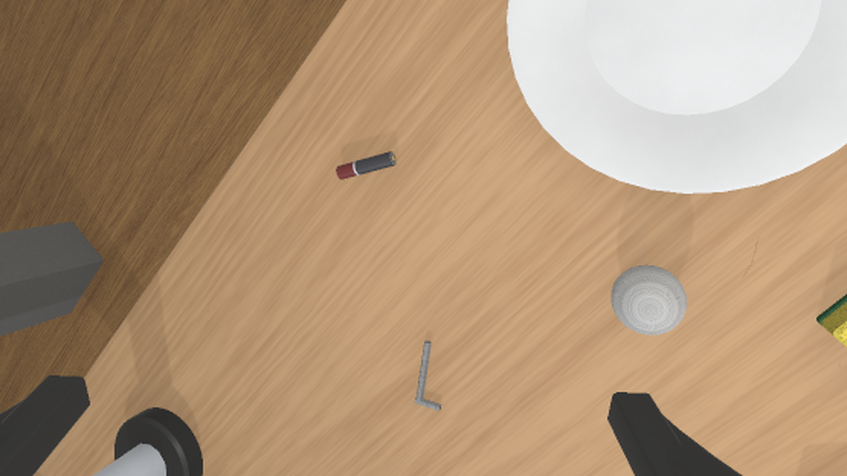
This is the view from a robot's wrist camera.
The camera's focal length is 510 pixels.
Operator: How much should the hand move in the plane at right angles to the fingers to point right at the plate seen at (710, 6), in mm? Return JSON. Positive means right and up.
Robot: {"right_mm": 177, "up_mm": 71}
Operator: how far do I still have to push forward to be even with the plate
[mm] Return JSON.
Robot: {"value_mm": 226}
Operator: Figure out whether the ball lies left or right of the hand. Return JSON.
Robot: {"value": "right"}
